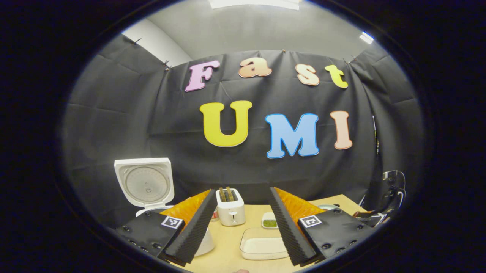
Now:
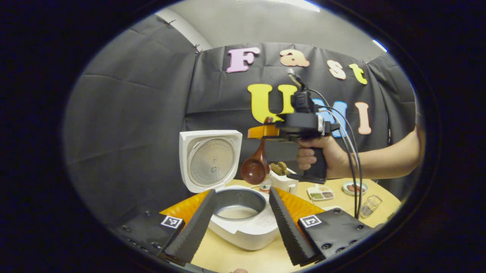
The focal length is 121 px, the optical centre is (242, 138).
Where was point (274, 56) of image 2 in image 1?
[234, 68]
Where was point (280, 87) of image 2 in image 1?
[233, 104]
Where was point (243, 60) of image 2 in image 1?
[202, 77]
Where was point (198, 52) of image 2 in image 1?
[167, 69]
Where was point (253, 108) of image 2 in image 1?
[205, 130]
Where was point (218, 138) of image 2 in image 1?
[144, 166]
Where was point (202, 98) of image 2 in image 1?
[162, 119]
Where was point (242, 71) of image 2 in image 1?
[199, 88]
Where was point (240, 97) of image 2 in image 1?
[194, 118]
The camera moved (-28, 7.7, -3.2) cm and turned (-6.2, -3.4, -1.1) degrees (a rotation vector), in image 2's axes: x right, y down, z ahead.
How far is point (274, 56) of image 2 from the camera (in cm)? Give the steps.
Same point in image 1: (234, 68)
Lens distortion: too large to triangulate
Estimated depth ≈ 76.4 cm
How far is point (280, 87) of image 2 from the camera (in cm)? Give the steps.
Same point in image 1: (233, 104)
Lens distortion: too large to triangulate
Estimated depth ≈ 76.7 cm
